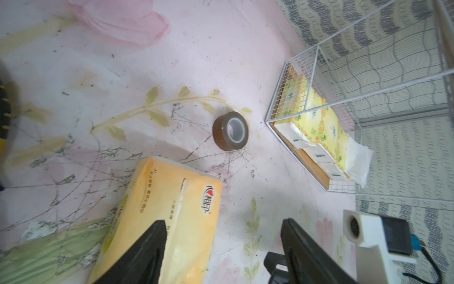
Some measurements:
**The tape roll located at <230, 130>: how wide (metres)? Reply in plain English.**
I'd put it at 0.059 m.

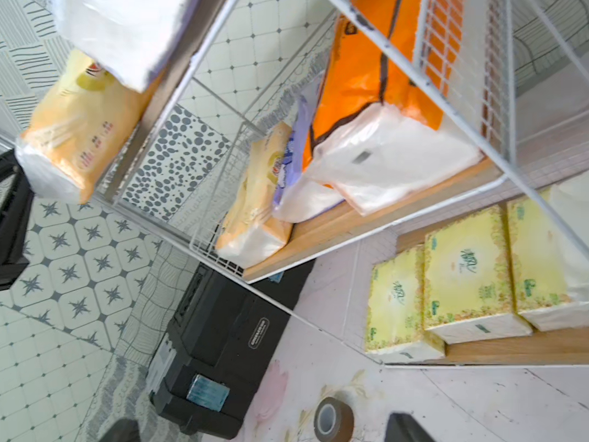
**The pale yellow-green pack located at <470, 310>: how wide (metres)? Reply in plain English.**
I'd put it at 0.089 m.

